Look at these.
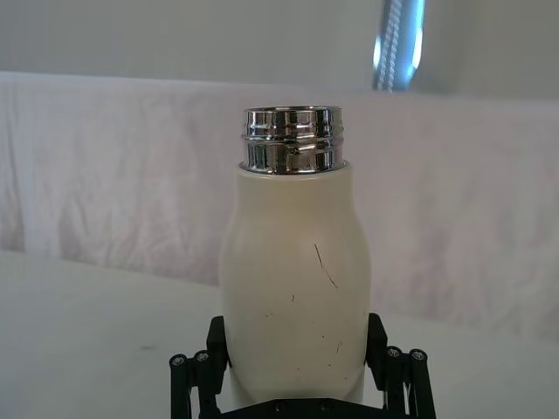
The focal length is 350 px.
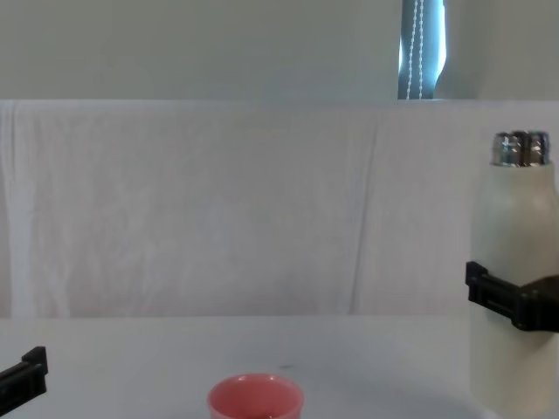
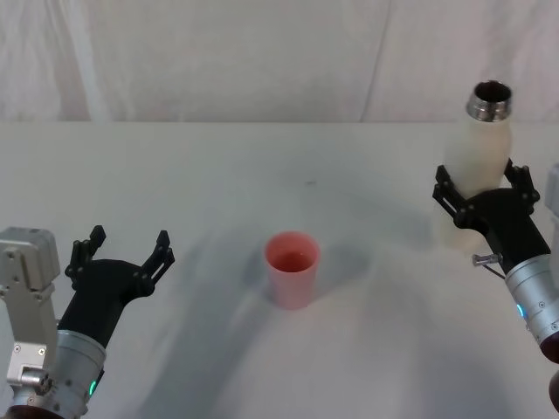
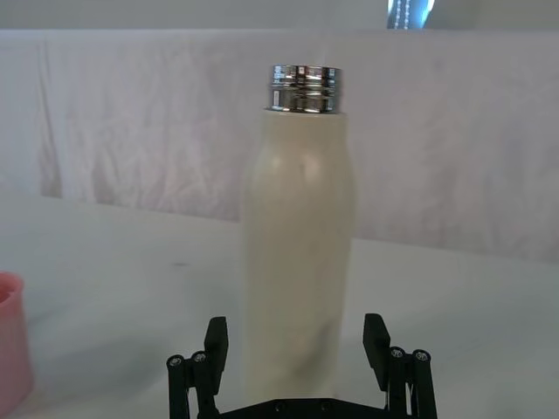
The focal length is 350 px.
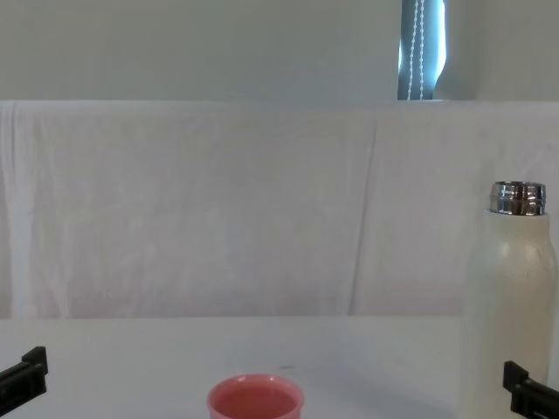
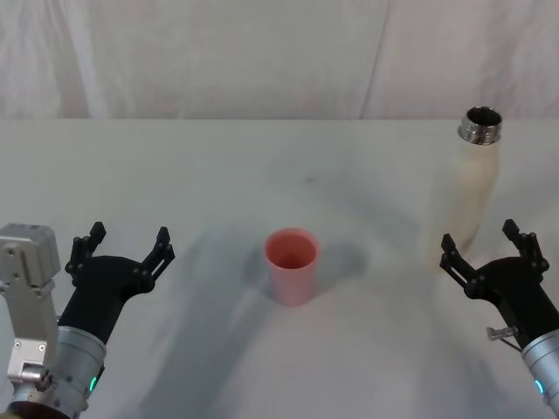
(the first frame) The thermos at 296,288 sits 13.1 cm from the camera.
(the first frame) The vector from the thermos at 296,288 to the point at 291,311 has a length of 1.0 cm.
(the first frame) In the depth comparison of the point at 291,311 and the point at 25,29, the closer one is the point at 291,311.
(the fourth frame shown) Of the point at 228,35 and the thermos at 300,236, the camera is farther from the point at 228,35.
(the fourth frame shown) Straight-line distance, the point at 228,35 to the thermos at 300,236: 49.8 cm.
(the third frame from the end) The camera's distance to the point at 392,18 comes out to 68.3 cm.
